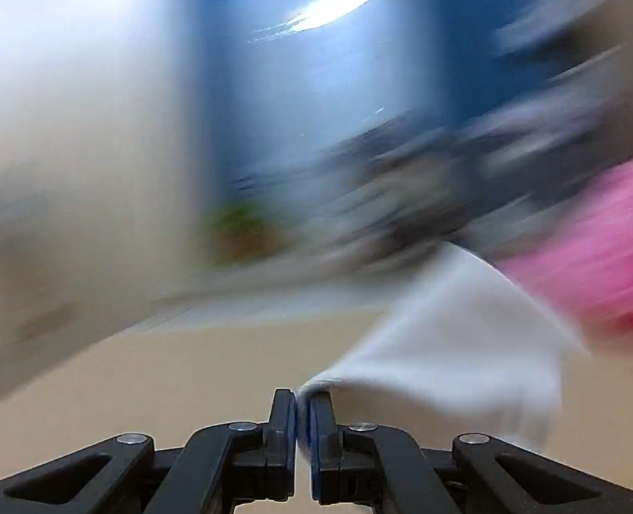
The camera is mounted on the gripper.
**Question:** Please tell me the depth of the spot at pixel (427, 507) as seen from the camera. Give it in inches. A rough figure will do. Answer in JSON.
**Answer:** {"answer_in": 3}

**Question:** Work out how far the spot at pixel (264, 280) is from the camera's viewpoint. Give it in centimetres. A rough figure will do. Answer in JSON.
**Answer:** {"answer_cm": 209}

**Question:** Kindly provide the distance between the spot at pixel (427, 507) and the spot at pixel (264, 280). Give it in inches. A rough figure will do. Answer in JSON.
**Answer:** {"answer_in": 80}

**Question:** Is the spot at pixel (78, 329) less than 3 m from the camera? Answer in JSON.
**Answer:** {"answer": true}

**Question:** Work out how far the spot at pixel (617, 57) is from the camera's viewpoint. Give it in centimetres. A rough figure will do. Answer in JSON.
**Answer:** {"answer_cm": 171}

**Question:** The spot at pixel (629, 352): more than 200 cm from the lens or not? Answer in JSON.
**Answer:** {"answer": false}

